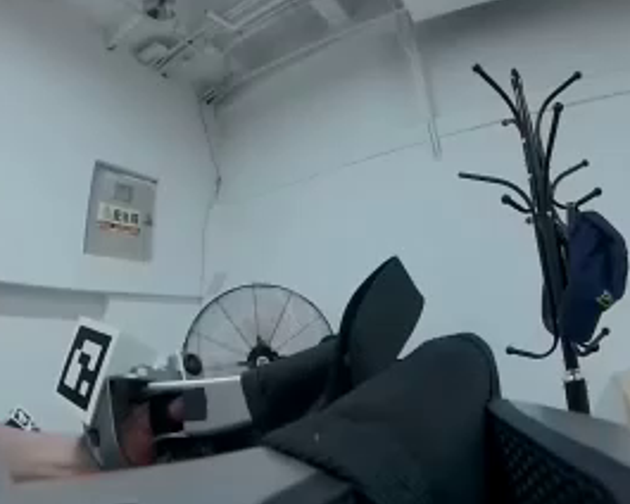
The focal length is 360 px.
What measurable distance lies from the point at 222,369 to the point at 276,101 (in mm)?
1887

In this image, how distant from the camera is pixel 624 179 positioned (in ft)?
4.041

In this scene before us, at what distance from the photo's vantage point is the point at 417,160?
1.958 metres

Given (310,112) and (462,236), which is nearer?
(462,236)

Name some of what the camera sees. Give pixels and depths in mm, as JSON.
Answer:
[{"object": "dark blue bag", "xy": [593, 274], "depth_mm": 559}]

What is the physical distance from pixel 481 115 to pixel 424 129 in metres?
0.347

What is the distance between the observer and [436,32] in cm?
200.2

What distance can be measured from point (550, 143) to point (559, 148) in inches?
45.75

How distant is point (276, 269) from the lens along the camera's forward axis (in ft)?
8.109

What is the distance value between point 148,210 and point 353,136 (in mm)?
1464

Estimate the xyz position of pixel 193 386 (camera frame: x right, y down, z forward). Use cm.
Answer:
(-7.9, 8.2, 23.6)

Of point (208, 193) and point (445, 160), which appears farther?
point (208, 193)

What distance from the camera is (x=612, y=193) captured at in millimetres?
1265

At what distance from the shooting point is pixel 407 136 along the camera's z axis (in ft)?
6.630

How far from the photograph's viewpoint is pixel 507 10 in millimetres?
1711

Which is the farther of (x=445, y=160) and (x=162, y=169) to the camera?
(x=162, y=169)

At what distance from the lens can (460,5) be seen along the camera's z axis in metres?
1.712

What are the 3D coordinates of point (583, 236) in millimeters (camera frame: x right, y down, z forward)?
(532, -27, 587)
